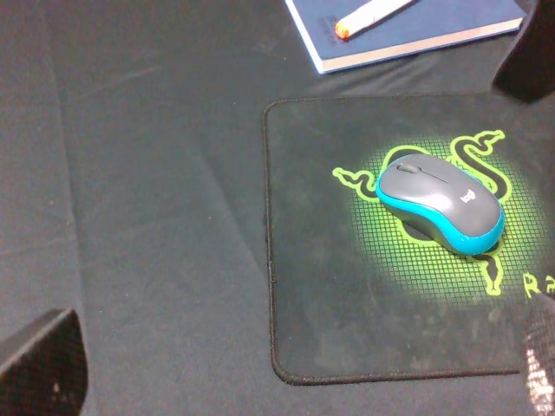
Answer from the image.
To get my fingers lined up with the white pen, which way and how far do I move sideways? right 86 millimeters
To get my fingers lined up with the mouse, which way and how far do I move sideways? right 99 millimeters
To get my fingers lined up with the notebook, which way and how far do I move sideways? right 136 millimeters
